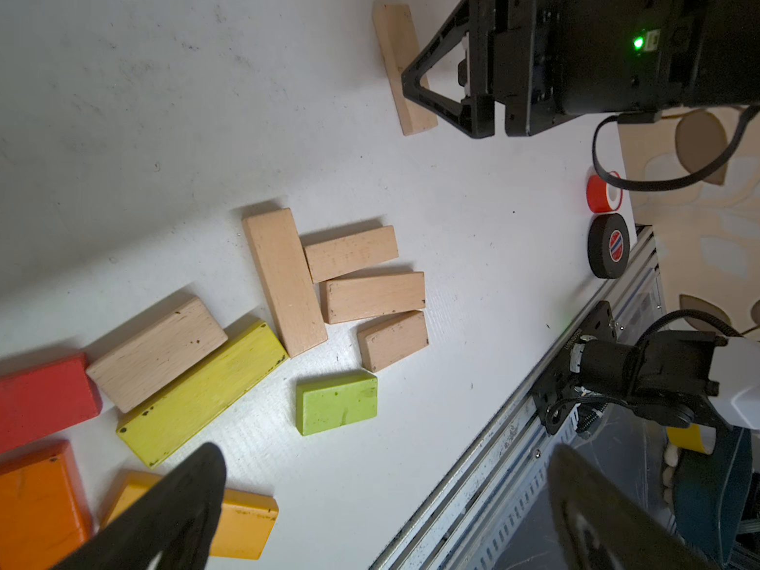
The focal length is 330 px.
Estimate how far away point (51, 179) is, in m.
0.160
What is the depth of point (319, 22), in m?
0.234
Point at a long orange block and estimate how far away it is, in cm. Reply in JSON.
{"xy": [32, 498], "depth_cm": 15.0}
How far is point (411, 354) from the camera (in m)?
0.270
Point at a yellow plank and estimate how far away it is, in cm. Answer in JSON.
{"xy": [158, 426], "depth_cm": 17.7}
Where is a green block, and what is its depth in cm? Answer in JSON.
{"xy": [337, 402], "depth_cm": 23.4}
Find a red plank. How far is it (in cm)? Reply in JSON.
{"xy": [61, 402], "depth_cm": 15.5}
